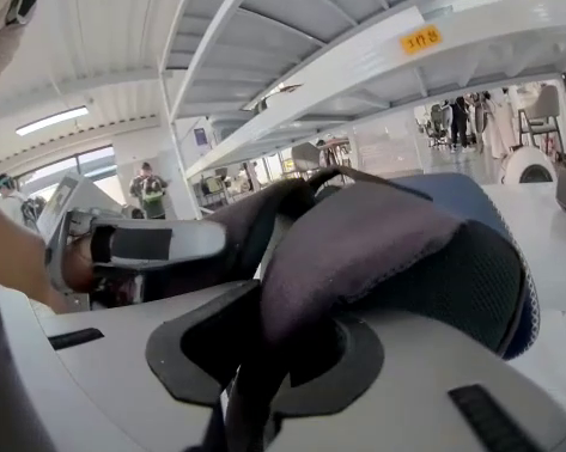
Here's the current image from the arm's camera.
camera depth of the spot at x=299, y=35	53.2 cm
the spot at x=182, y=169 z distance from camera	114.5 cm
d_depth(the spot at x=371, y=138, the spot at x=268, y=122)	62.3 cm
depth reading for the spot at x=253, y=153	104.1 cm
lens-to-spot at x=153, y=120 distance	325.4 cm
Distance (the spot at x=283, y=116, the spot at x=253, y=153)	72.1 cm
